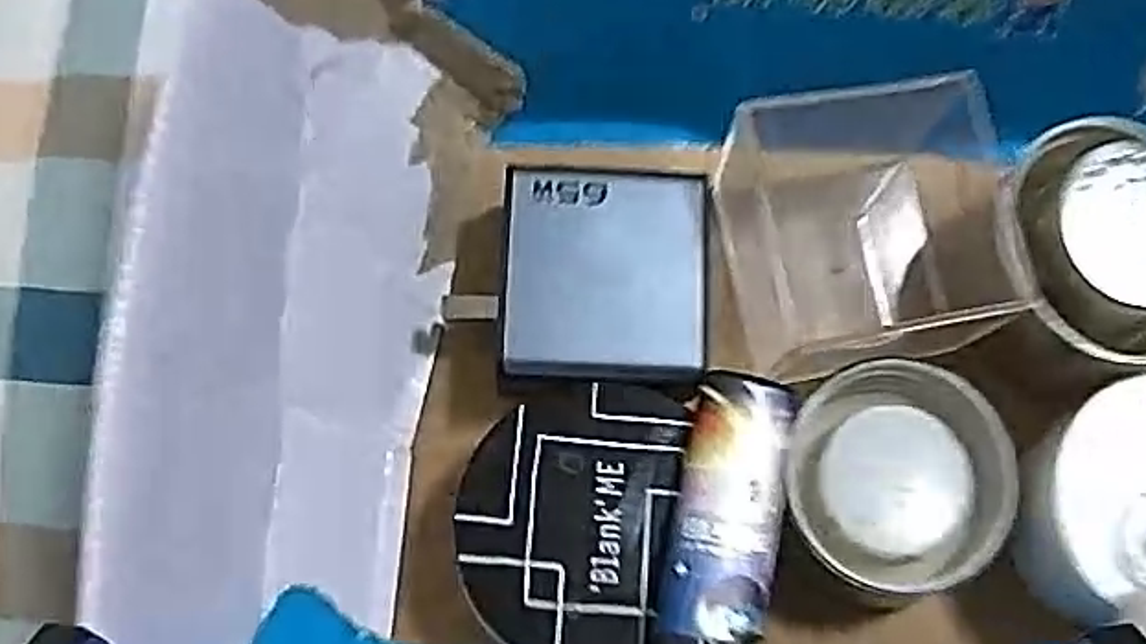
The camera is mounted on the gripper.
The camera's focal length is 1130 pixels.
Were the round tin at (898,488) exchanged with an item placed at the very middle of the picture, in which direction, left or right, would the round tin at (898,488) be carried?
left
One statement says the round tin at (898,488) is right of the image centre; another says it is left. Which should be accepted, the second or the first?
the first
